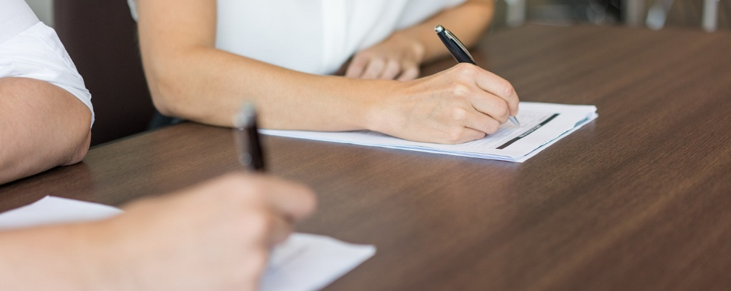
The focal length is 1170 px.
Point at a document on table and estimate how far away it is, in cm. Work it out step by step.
Location: (489, 146)
Endpoints: (261, 131), (594, 117)
Size in the image = sqrt((594 - 261)^2 + (131 - 117)^2) = 333 px
Real size ≈ 33.6 cm
Distance = focal length * real size / size in the image = 1170 * 33.6 / 333 = 118.1 cm
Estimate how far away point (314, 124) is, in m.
1.22
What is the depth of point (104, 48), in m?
1.46
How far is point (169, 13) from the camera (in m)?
1.28
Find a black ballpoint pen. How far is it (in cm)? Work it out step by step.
Location: (460, 52)
Endpoints: (437, 26), (520, 125)
Size in the image = sqrt((520 - 437)^2 + (125 - 26)^2) = 129 px
Real size ≈ 13.5 cm
Distance = focal length * real size / size in the image = 1170 * 13.5 / 129 = 122.4 cm
